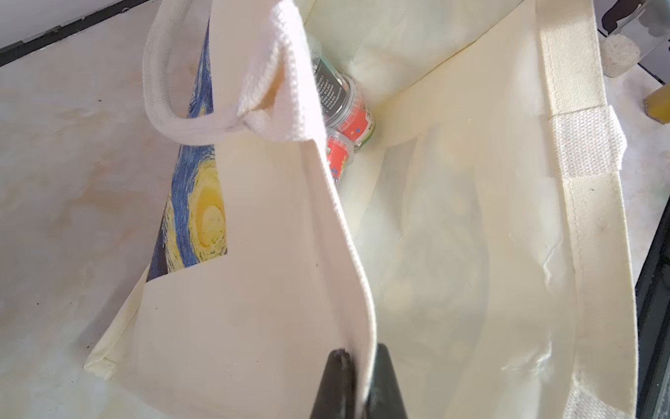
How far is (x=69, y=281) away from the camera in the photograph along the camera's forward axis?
0.32 meters

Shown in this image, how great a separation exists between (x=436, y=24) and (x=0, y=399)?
17.43 inches

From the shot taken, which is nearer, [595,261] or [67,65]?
[595,261]

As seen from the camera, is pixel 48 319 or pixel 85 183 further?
pixel 85 183

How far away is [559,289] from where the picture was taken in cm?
21.0

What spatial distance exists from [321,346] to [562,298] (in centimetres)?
18.6

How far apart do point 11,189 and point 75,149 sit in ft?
0.20

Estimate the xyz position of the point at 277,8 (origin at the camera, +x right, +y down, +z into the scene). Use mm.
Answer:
(-14, -46, 78)

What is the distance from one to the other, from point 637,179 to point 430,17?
17.59 inches

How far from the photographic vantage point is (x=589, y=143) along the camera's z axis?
0.19 meters

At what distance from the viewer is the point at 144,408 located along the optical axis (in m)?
0.30

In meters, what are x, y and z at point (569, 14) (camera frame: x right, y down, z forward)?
(0.147, -0.114, 0.191)

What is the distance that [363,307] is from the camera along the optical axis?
0.08m

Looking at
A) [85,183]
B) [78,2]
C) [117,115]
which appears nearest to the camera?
[85,183]

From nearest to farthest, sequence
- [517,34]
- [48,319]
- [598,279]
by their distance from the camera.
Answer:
[598,279] < [517,34] < [48,319]

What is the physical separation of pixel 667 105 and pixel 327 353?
2.324ft

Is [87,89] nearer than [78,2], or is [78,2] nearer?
[87,89]

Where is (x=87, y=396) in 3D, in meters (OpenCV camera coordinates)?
(-0.201, 0.141, 0.293)

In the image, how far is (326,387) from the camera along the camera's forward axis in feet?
0.27

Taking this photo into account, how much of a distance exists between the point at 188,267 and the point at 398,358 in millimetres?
201

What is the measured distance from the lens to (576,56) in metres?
0.19

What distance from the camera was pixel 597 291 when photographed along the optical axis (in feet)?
0.64

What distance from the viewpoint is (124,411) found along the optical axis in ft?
0.96
